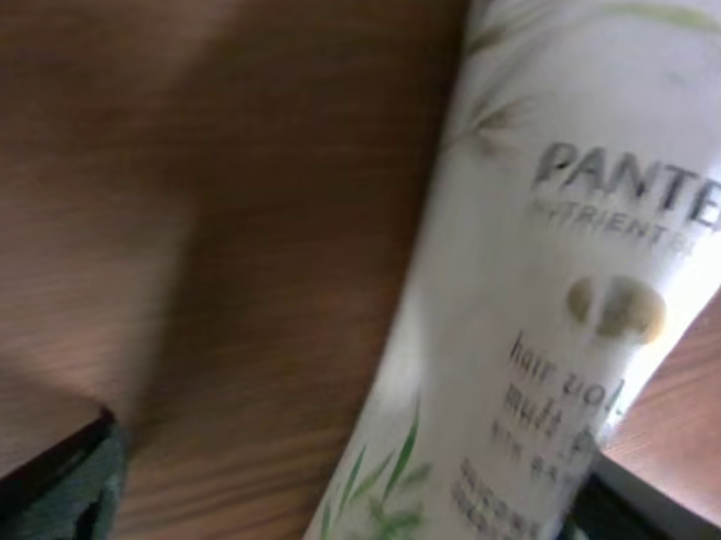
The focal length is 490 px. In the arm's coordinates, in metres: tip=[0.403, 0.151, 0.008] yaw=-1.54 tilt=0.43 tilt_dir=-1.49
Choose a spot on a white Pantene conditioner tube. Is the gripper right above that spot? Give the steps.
White Pantene conditioner tube: at (617, 168)
Spot straight below the gripper: (278, 398)
Offset right in the image: about 0.027 m
Offset up in the image: about 0.057 m
Image right, in the arm's axes = (cos(yaw), sin(yaw)) = (cos(-1.54), sin(-1.54)) = (0.031, -1.000)
Image up, in the arm's axes = (-sin(yaw), cos(yaw)) = (1.000, 0.031)
Move = offset right * image right + offset up * image up = 0.027 * (0.031, -1.000) + 0.057 * (1.000, 0.031) = (0.058, -0.025) m
New position = tip + move = (0.403, 0.151) + (0.058, -0.025) = (0.461, 0.126) m
Length of the move = sqrt(0.058^2 + (-0.025)^2) = 0.063 m
Lined up (within 0.02 m)? 0.063 >= 0.02, so no
